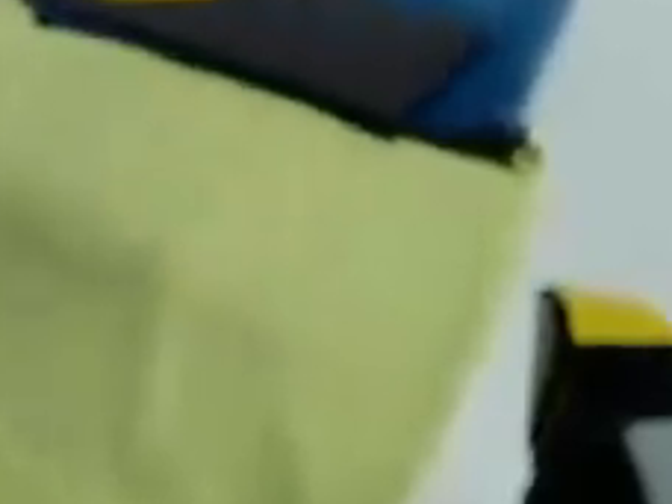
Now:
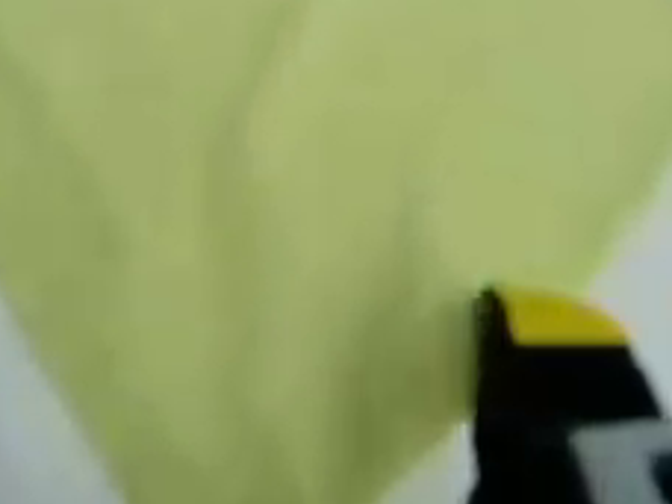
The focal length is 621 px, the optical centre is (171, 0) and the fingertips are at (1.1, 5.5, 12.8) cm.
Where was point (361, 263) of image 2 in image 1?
[252, 495]
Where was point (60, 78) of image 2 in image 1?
out of view
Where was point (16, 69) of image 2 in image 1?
out of view
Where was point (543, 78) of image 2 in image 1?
[350, 300]
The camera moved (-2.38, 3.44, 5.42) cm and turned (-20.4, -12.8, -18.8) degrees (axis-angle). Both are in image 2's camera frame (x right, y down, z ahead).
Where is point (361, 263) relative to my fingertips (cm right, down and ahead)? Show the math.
In image 1: (252, 495)
Lens distortion: too large to triangulate
Estimated depth ≈ 12.6 cm
Right of the camera ≈ 4.3 cm
Down from the camera ≈ 5.9 cm
Offset = (right, down, depth) - fingertips = (4.3, 5.9, 12.6) - (1.1, 5.5, 12.8) = (3.2, 0.4, -0.2) cm
Is that point where the fingertips would close? maybe
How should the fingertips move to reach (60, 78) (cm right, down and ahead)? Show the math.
In image 1: out of view, so can't triangulate
Estimated depth ≈ 16.3 cm
Right of the camera = (x - centre x) × depth / focal length = (60 - 171) × 16.3 / 621 = -2.9 cm
Down from the camera = (y - centre y) × depth / focal length = (78 - 0) × 16.3 / 621 = 2.0 cm
Offset = (right, down, depth) - fingertips = (-2.9, 2.0, 16.3) - (1.1, 5.5, 12.8) = (-4.0, -3.5, 3.5) cm
Is that point where the fingertips would close? no
